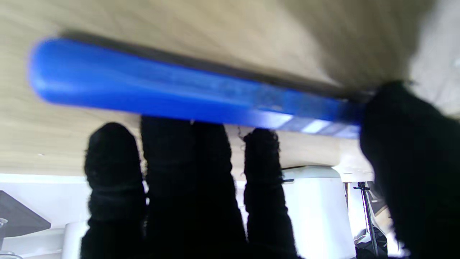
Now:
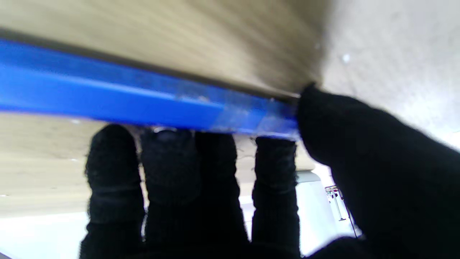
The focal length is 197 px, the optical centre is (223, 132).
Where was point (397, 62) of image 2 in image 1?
out of view
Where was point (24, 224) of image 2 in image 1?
[46, 181]
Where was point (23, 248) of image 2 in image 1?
[44, 202]
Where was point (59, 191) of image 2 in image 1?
hidden
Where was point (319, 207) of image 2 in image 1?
[335, 202]
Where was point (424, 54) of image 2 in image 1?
out of view
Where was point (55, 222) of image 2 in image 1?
[75, 182]
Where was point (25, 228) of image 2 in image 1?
[47, 184]
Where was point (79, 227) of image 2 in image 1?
hidden
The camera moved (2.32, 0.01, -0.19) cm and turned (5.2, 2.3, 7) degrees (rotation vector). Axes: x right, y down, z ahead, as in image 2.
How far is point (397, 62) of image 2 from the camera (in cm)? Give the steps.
Match in image 1: out of view, so can't triangulate
Estimated depth ≈ 6.4 cm
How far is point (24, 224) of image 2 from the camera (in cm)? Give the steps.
Match in image 1: (46, 181)
Lens distortion: too large to triangulate
Estimated depth ≈ 34.5 cm
